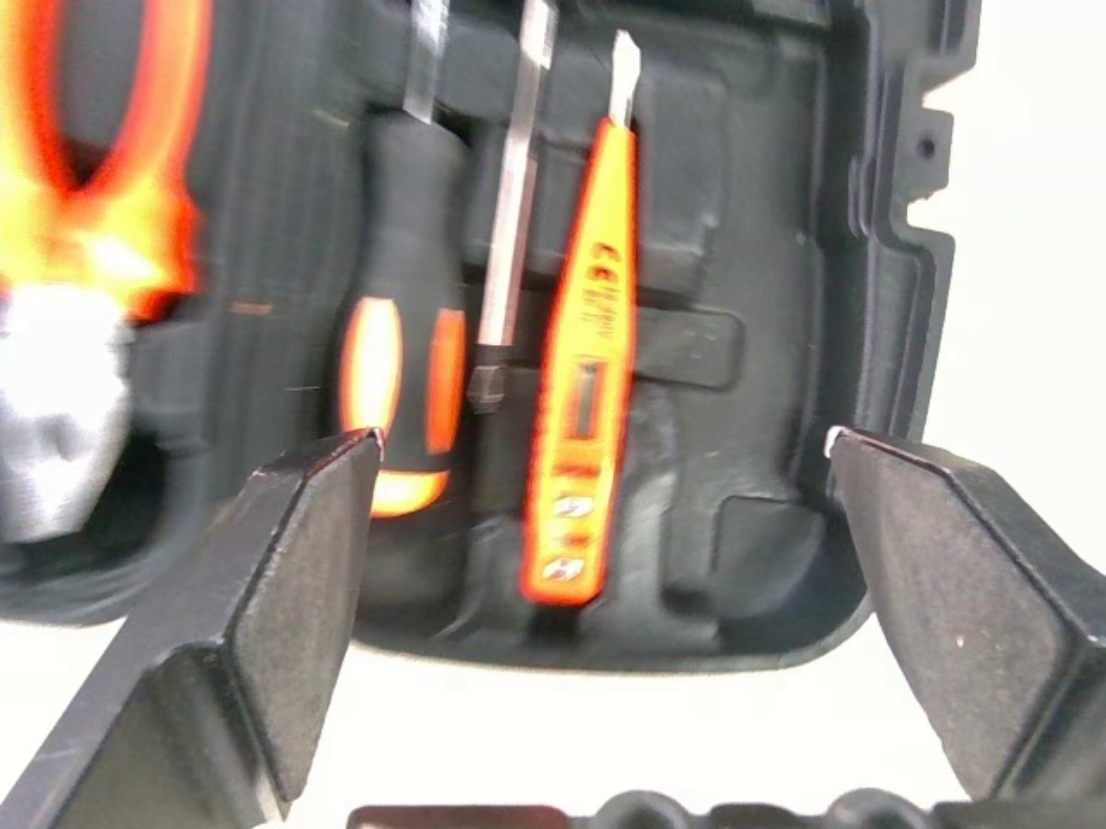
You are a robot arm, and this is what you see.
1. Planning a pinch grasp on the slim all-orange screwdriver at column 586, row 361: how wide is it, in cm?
1.9 cm
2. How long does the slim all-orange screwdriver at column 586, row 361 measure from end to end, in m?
0.111 m
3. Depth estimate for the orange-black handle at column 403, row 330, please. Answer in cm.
14.0 cm
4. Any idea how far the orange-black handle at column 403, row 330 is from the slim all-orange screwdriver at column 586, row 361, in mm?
39 mm
